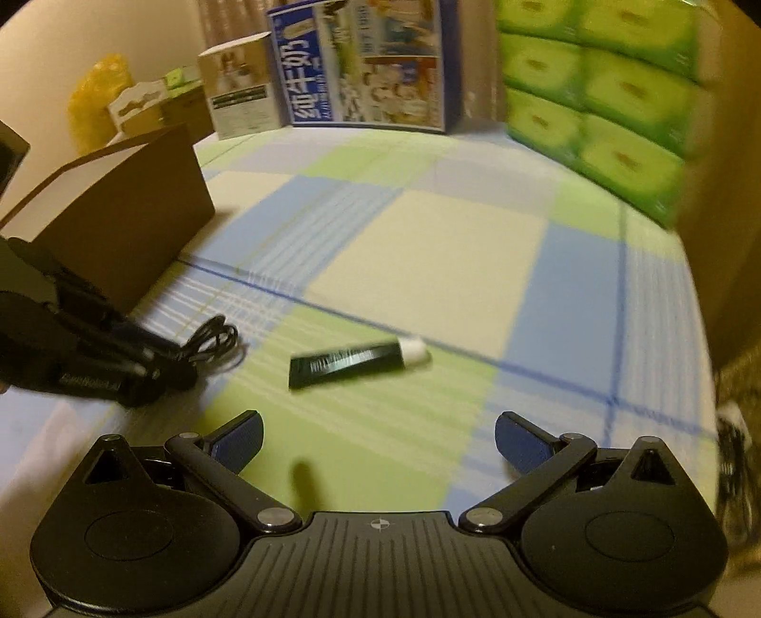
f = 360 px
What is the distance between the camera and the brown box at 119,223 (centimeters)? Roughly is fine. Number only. 24
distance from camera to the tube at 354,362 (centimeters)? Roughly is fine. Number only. 21
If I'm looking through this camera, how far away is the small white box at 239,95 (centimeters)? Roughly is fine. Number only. 49
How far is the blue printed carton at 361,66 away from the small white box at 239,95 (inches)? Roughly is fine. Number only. 9
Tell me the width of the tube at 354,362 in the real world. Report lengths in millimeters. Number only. 19
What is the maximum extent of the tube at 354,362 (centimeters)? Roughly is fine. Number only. 8
